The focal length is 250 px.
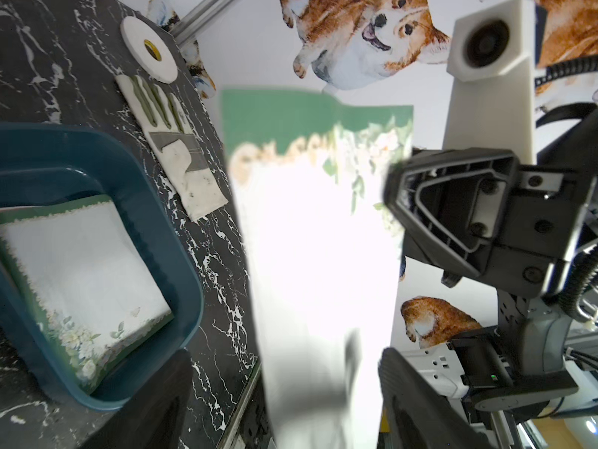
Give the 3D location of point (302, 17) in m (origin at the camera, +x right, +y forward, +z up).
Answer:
(0.007, 0.592, 0.464)

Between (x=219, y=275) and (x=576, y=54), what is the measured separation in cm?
79.8

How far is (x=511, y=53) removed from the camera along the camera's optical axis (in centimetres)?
13.7

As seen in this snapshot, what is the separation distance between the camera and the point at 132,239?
318mm

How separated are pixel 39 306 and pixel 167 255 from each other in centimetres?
12.9

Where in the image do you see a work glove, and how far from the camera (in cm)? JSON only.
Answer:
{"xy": [176, 147], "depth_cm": 46.3}

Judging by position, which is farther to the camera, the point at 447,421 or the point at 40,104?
the point at 40,104

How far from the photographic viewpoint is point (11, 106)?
0.818 feet

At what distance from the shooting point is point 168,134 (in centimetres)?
45.6

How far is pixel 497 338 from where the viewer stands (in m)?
0.403

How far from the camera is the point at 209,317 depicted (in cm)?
41.3

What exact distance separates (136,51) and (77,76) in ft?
0.530

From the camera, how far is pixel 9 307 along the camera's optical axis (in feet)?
0.547

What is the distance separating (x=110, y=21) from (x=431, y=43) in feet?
2.100

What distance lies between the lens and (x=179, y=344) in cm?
27.4

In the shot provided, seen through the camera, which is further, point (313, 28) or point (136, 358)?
point (313, 28)

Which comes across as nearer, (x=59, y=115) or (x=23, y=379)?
(x=23, y=379)

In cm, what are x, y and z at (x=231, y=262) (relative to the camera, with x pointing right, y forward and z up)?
(-14.2, 51.9, -7.4)
